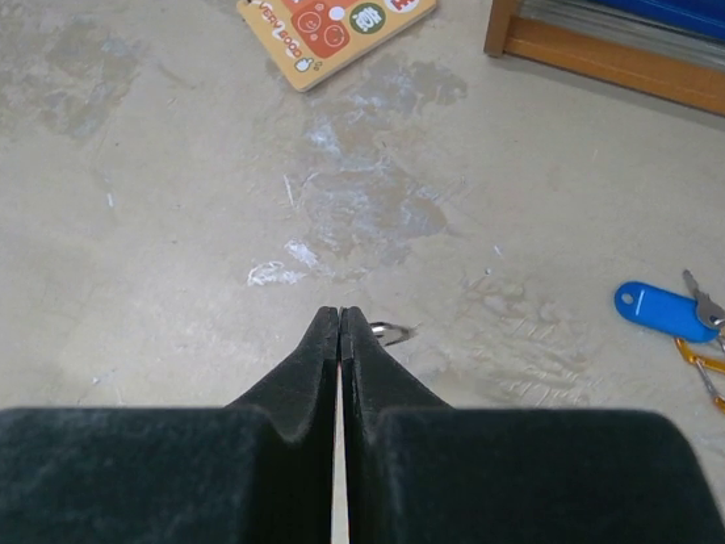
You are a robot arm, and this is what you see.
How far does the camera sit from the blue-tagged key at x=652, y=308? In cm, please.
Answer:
Approximately 25.7 centimeters
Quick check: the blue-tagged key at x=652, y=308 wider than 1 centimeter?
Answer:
Yes
